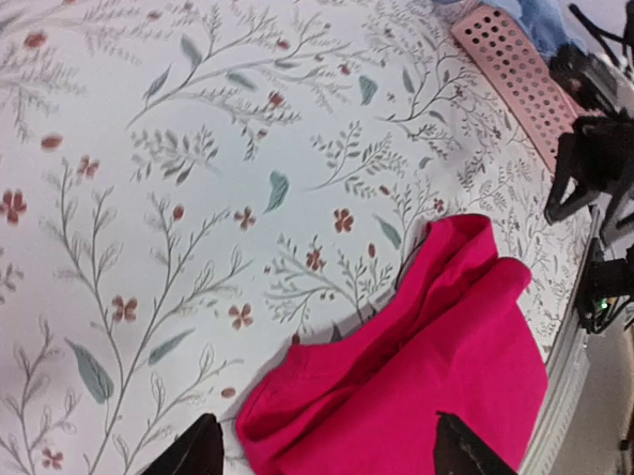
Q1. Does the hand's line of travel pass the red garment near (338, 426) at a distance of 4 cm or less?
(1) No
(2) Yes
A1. 1

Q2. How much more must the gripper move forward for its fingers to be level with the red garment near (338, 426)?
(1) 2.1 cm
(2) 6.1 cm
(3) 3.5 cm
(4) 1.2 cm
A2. 2

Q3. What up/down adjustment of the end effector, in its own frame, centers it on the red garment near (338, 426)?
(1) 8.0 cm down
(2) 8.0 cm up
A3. 1

